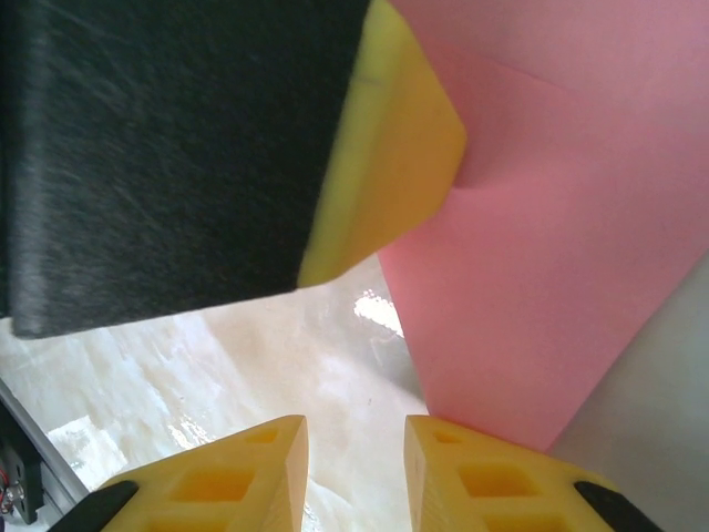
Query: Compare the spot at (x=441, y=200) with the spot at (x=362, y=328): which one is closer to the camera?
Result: The spot at (x=441, y=200)
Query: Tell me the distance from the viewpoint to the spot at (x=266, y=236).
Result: 0.044m
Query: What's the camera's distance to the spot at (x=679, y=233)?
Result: 0.068m
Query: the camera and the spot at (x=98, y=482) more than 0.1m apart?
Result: Yep
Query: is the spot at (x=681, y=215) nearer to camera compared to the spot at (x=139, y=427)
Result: Yep
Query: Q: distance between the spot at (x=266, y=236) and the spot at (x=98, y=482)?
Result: 0.270m
